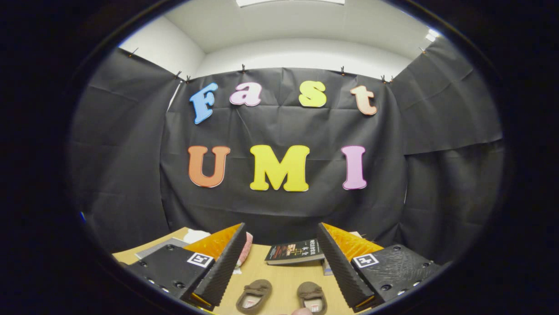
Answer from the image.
the dark book at (295, 251) or the spot at pixel (205, 228) farther away: The spot at pixel (205, 228).
the spot at pixel (273, 211) to the spot at pixel (193, 233) depth separation: 26.9 centimeters.
the spot at pixel (307, 208) depth: 80.1 centimeters.
nearer the camera, the spot at pixel (256, 216) or the spot at pixel (168, 107): The spot at pixel (256, 216).
